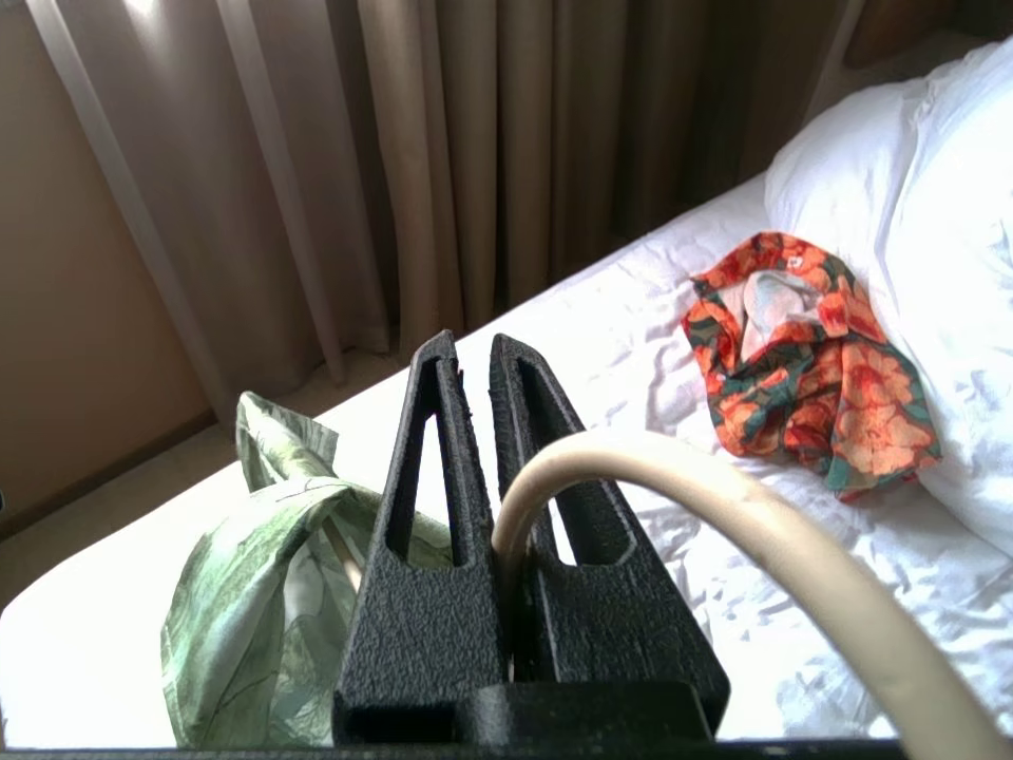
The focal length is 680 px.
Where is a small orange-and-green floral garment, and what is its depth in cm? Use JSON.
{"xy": [804, 359], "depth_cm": 85.9}
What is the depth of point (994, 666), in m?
0.694
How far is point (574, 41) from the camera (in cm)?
169.0
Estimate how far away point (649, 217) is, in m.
2.125
